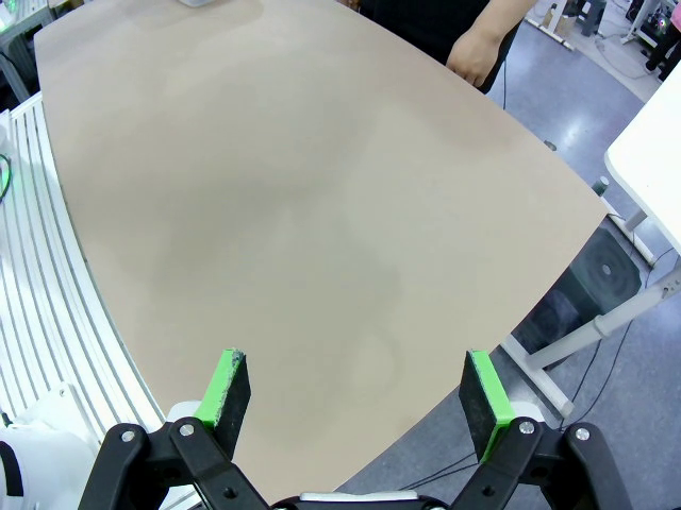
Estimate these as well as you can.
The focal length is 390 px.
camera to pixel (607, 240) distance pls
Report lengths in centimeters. Close to 100.1cm.
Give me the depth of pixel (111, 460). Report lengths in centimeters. 7.5cm from the camera.
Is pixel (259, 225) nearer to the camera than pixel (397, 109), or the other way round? That would be pixel (259, 225).
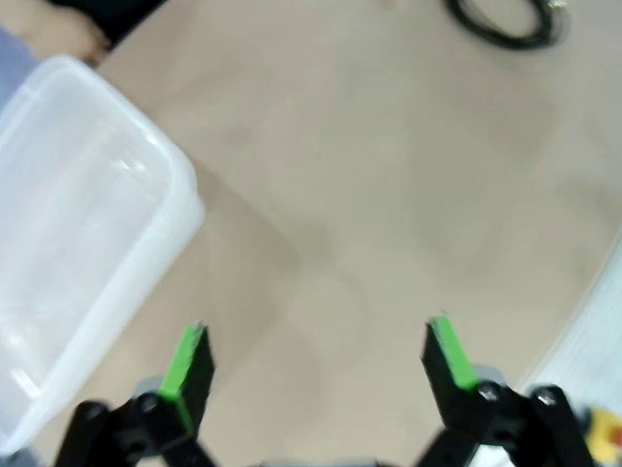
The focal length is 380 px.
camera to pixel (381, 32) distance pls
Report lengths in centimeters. Close to 37.2cm.
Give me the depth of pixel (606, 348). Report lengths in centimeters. 46.5cm from the camera.
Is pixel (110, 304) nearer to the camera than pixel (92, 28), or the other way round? That would be pixel (110, 304).
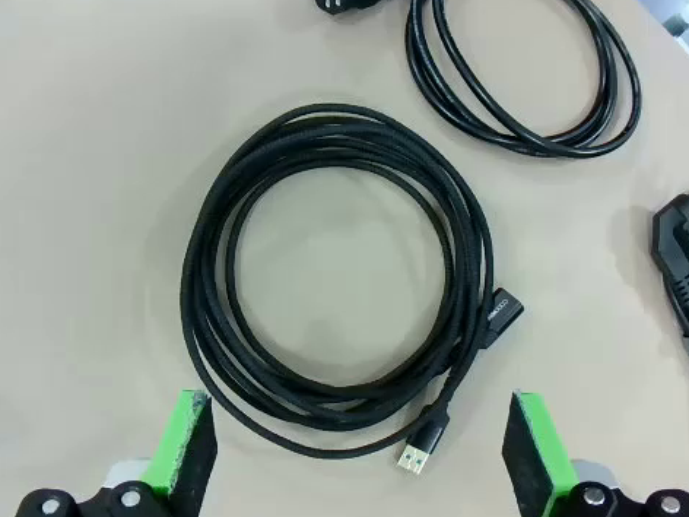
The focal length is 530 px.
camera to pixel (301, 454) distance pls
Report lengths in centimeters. Close to 24.1cm.
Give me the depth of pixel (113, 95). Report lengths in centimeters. 24.7cm from the camera.
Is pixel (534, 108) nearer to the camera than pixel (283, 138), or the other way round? That would be pixel (283, 138).
